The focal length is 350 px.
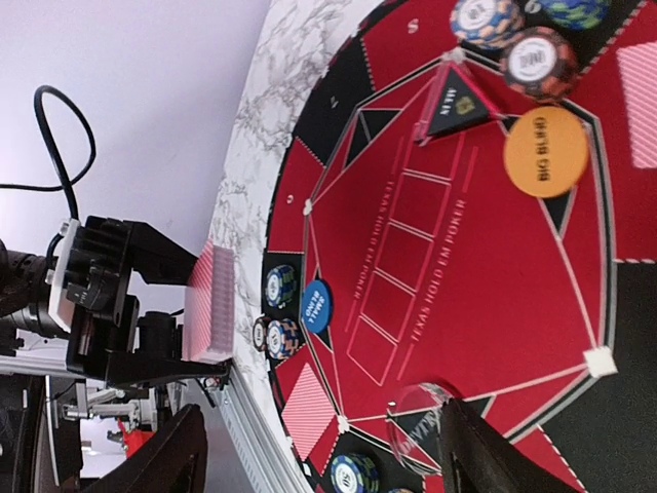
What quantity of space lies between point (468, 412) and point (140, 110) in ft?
2.354

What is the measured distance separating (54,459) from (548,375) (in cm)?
115.2

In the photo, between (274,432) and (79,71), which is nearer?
(274,432)

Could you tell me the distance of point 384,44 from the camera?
27.7cm

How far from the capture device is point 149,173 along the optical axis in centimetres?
65.6

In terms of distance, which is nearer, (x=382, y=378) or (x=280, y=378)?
(x=382, y=378)

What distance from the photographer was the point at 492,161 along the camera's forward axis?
0.598 ft

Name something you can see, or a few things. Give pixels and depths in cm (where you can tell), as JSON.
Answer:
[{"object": "blue button", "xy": [316, 306], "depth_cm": 31.6}, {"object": "clear triangular all-in marker", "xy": [457, 103]}, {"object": "orange button", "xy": [546, 151], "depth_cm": 15.0}, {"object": "deck", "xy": [210, 303], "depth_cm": 18.0}]

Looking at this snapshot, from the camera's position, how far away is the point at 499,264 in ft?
0.568

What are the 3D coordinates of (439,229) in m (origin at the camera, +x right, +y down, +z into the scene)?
(0.074, -0.009, 0.212)

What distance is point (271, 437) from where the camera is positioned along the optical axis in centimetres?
37.7

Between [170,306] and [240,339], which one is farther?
[170,306]

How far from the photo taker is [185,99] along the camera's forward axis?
0.630m

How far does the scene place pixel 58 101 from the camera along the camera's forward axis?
0.514 metres

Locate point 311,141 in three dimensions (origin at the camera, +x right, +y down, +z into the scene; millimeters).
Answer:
(-9, -109, 368)

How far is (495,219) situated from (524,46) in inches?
3.77

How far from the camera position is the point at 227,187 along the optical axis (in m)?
0.635

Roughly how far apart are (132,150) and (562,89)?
70.2 centimetres
